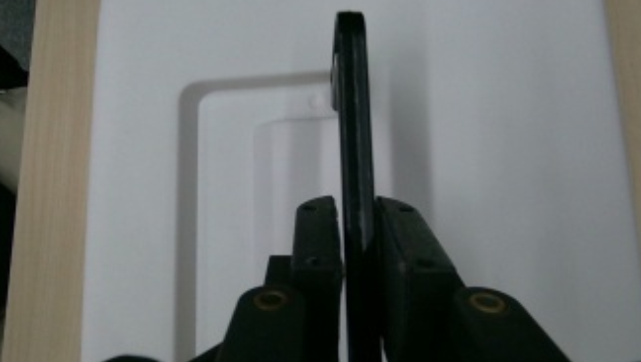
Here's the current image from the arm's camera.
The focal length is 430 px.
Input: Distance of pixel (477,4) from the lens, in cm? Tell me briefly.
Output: Along the camera's viewing axis, pixel (477,4) is 12.3 cm out.
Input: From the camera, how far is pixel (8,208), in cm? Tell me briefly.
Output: Along the camera's viewing axis, pixel (8,208) is 37.6 cm out.
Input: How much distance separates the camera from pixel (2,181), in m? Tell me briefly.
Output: In this image, the depth of pixel (2,181) is roughly 0.383 m.
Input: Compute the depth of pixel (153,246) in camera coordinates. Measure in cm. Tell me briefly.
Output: Measured from the camera, pixel (153,246) is 12.5 cm away.
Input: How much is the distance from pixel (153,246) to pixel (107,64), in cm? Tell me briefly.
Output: The segment joining pixel (153,246) and pixel (107,64) has a length of 6.4 cm.
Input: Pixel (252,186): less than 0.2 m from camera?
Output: yep
